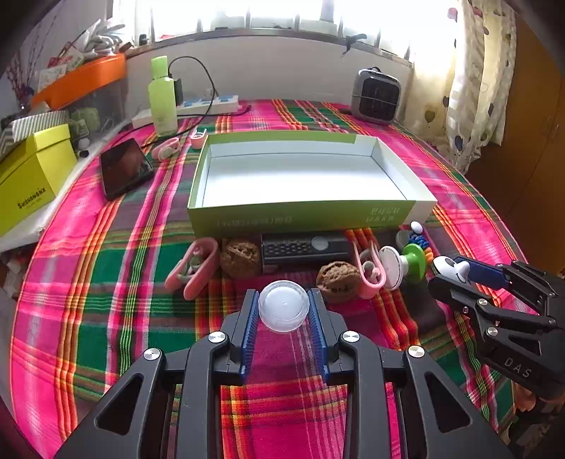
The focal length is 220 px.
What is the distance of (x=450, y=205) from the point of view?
0.808 ft

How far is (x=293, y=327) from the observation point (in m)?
0.111

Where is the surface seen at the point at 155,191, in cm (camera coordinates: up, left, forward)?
(5.7, 14.7, 21.7)

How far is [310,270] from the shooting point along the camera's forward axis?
0.167 metres

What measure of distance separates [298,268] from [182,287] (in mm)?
87

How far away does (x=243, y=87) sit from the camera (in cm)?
51.6

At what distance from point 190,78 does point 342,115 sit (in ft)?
1.442

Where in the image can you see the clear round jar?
[283, 305]

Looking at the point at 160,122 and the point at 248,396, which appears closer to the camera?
the point at 248,396

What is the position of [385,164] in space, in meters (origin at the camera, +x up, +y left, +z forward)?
(0.106, -0.145, 0.269)

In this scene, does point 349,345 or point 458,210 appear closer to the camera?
point 349,345

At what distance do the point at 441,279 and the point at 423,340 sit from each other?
0.050 m

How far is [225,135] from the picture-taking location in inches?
9.58

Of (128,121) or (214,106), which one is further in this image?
(128,121)

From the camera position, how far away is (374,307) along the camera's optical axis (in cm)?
14.8

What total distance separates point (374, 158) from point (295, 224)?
0.667 feet

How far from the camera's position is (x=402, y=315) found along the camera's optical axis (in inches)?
5.67

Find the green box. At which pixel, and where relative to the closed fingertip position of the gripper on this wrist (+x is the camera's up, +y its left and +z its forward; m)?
(300, 212), offset (0.057, -0.014, 0.038)

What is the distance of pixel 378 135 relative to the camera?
0.381 metres
